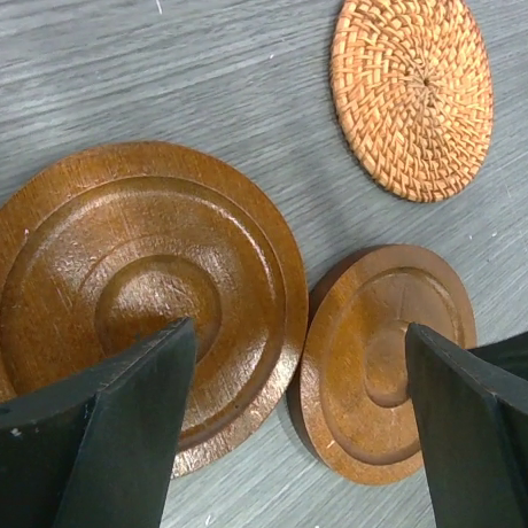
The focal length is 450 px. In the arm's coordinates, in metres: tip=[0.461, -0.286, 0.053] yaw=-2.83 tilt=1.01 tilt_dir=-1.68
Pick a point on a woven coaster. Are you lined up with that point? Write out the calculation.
Woven coaster: pixel (411, 75)
Spot straight below the gripper: (269, 323)
Gap right in the image ≈ 0.070 m
Gap up in the image ≈ 0.110 m
Image right, in the arm's axes = (cos(yaw), sin(yaw)) = (cos(-2.83), sin(-2.83)) = (-0.952, -0.307)
Image up, in the arm's axes = (-sin(yaw), cos(yaw)) = (0.307, -0.952)
Move = gap right × image right + gap up × image up = 0.070 × (-0.952, -0.307) + 0.110 × (0.307, -0.952) = (-0.033, -0.126) m
New position = tip + move = (0.461, -0.286) + (-0.033, -0.126) = (0.428, -0.412) m
Length of the move = √((-0.033)² + (-0.126)²) = 0.130 m
Lined up (within 0.02 m)? 0.130 ≥ 0.02, so no
